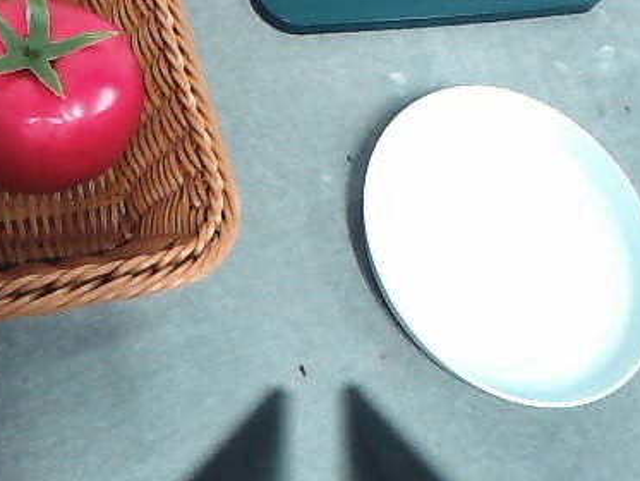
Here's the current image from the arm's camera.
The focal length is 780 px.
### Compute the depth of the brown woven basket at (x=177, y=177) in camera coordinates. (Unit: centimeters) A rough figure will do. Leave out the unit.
34

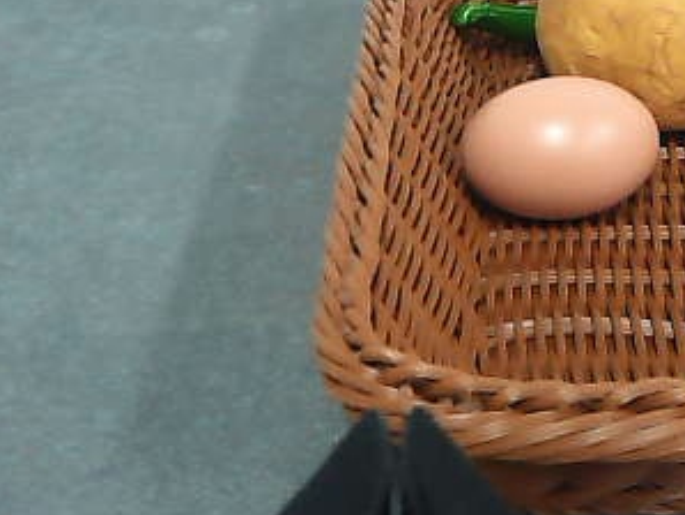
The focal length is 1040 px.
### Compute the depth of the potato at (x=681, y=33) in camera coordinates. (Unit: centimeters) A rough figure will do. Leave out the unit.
31

